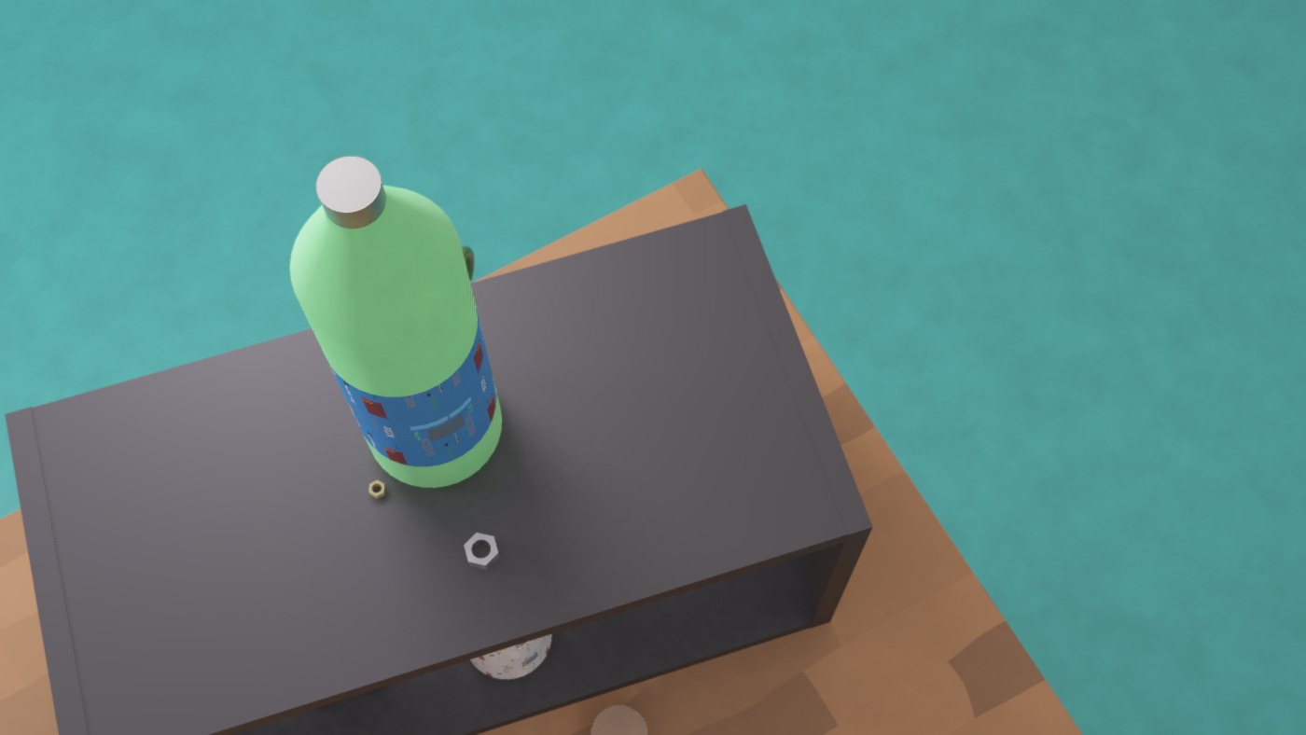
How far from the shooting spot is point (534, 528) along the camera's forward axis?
0.978 m

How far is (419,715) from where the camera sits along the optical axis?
1.163m

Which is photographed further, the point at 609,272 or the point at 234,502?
the point at 609,272

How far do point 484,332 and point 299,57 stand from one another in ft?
4.401

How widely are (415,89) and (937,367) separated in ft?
2.756

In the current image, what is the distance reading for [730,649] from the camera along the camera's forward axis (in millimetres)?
1187

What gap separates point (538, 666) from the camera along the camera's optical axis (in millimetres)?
1178

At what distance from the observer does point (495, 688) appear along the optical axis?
1.171 metres

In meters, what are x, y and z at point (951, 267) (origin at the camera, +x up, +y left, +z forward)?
(0.137, -0.407, 2.108)

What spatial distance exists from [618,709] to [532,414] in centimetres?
27.8

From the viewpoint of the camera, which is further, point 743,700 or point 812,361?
point 812,361

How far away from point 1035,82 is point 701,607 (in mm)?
1295

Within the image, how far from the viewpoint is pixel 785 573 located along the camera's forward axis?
120.7 centimetres

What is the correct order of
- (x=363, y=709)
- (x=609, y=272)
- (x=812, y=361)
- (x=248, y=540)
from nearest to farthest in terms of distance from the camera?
(x=248, y=540), (x=609, y=272), (x=363, y=709), (x=812, y=361)

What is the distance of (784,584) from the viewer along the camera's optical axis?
1203 millimetres

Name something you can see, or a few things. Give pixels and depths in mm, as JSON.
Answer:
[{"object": "nut", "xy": [475, 543], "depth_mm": 967}]

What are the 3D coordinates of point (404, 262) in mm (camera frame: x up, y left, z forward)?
(51, 122, 756)

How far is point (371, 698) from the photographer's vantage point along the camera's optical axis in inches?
45.99
